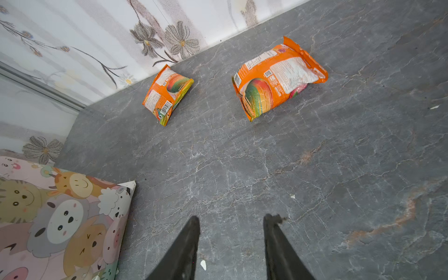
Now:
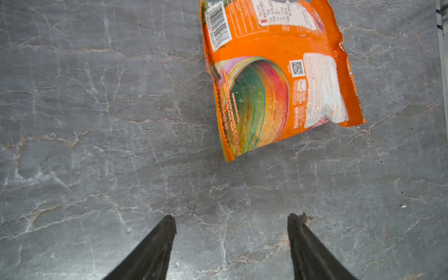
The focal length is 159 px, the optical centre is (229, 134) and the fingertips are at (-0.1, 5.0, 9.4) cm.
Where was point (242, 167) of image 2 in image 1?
[267, 128]
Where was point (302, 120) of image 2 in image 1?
[282, 91]
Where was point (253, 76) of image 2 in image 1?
[250, 87]
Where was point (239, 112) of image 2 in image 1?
[249, 102]
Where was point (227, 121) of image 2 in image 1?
[247, 107]
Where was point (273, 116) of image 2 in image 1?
[264, 96]
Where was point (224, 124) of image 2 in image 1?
[246, 109]
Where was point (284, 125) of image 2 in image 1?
[272, 97]
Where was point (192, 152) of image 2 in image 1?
[242, 130]
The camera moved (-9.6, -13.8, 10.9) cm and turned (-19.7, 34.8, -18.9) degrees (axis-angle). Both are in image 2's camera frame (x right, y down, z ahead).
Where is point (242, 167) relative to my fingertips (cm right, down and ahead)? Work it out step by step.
Same point in image 1: (267, 128)
Lens distortion: small
With the camera's turn undone = (267, 128) rotated by (19.7, -34.8, 18.9) degrees = (177, 65)
Shift in y = 65 - 167 = -102 px
Pixels from centre = 65 - 134 = -69 px
Depth = (focal length × move down - pixels from centre × move ahead) / shift = (159 × (-13.8) - (-69) × 10.9) / (-102) = (-2194.2 - (-752.1)) / (-102) = -1442.1 / (-102) = 14.1 cm
Right of the camera = (x - centre x) × depth / focal length = (242 - 229) × 14.1 / 159 = 1.2 cm
Down from the camera = (y - centre y) × depth / focal length = (167 - 134) × 14.1 / 159 = 2.9 cm
Offset = (right, down, depth) - fingertips = (1.2, 2.9, 14.1) - (-0.1, 5.0, 9.4) = (1.3, -2.1, 4.7) cm
Between the fingers? no
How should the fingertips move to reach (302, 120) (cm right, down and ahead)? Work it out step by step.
Same point in image 1: (282, 91)
Lens distortion: small
With the camera's turn undone = (282, 91) rotated by (19.7, -34.8, 18.9) degrees = (206, 33)
Shift in x = 206 - 302 = -96 px
Pixels from centre = 206 - 229 = -23 px
Depth = (focal length × move right - pixels from centre × move ahead) / shift = (159 × (-9.6) - (-23) × 10.9) / (-96) = (-1526.4 - (-250.7)) / (-96) = -1275.7 / (-96) = 13.3 cm
Right of the camera = (x - centre x) × depth / focal length = (302 - 229) × 13.3 / 159 = 6.1 cm
Down from the camera = (y - centre y) × depth / focal length = (120 - 134) × 13.3 / 159 = -1.2 cm
Offset = (right, down, depth) - fingertips = (6.1, -1.2, 13.3) - (-0.1, 5.0, 9.4) = (6.2, -6.2, 3.9) cm
Between the fingers? no
